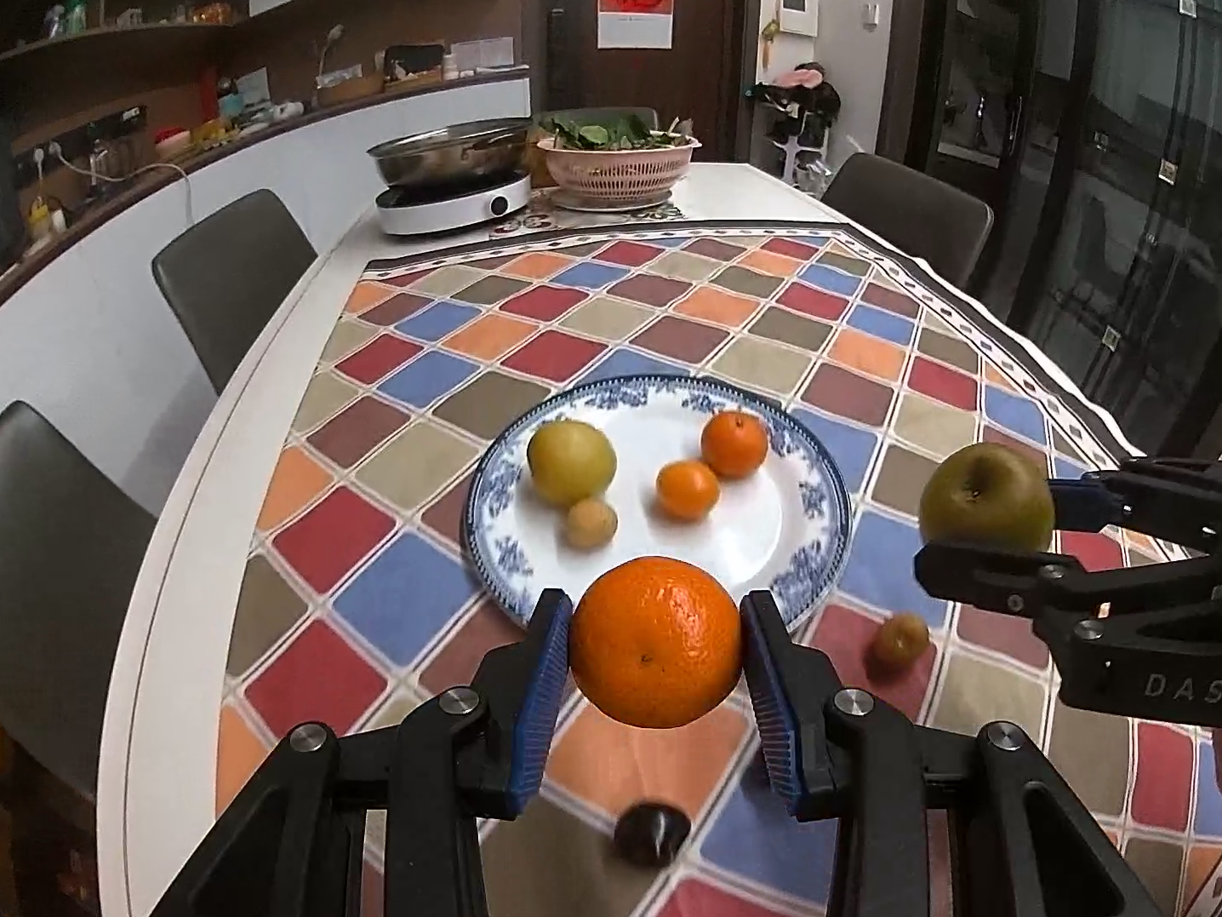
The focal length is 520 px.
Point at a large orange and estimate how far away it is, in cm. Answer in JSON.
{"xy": [653, 656], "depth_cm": 9.9}
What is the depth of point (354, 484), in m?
0.308
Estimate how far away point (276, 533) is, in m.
0.274
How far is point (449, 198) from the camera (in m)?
0.610
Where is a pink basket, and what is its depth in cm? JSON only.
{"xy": [597, 174], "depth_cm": 64.5}
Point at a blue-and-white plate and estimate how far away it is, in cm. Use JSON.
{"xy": [777, 532], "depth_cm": 28.6}
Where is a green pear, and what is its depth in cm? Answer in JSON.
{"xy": [985, 494], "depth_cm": 13.7}
